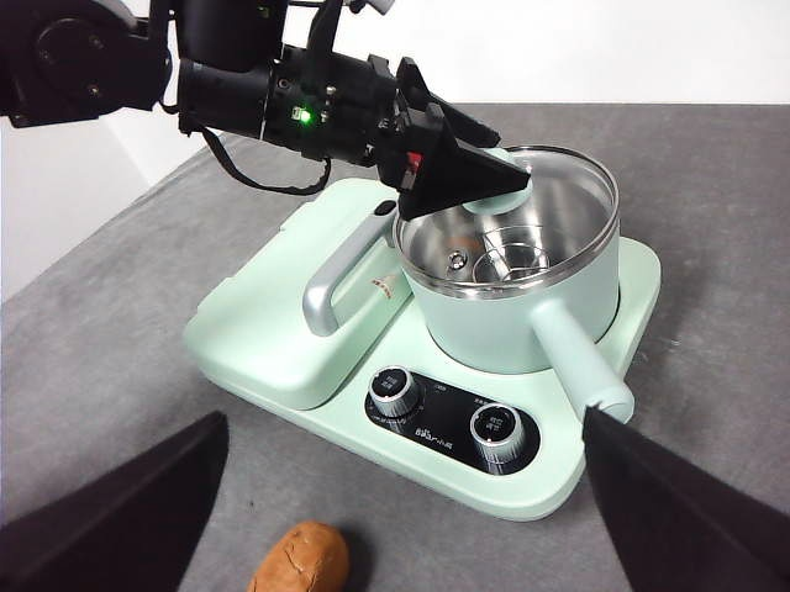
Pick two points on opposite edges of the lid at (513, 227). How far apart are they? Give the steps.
True size ≈ 15.2 cm
Endpoints: (422, 284), (606, 170)
Size in the image = √((606 − 422)² + (284 − 170)²) = 216 px
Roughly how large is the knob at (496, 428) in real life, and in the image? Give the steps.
True size ≈ 3.8 cm
Endpoints: (489, 403), (506, 461)
Size in the image = √((506 − 489)² + (461 − 403)²) = 60 px
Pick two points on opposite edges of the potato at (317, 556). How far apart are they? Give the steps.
True size ≈ 5.3 cm
Endpoints: (266, 556), (347, 556)
Size in the image = 347 − 266 = 81 px
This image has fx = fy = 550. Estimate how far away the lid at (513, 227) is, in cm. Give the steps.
Depth = focal length × true size / size in the image = 550 × 15.2 / 216 = 38.7 cm
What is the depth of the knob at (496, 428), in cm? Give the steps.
Depth = focal length × true size / size in the image = 550 × 3.8 / 60 = 34.8 cm
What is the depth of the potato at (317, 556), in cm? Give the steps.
Depth = focal length × true size / size in the image = 550 × 5.3 / 81 = 36.0 cm
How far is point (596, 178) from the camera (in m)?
0.391
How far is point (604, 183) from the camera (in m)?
0.384
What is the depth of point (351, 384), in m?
0.440
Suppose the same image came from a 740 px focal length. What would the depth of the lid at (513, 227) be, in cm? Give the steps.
Depth = focal length × true size / size in the image = 740 × 15.2 / 216 = 52.1 cm
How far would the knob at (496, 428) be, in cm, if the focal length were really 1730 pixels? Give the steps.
Depth = focal length × true size / size in the image = 1730 × 3.8 / 60 = 109.6 cm
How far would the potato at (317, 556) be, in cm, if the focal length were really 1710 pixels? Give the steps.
Depth = focal length × true size / size in the image = 1710 × 5.3 / 81 = 111.9 cm
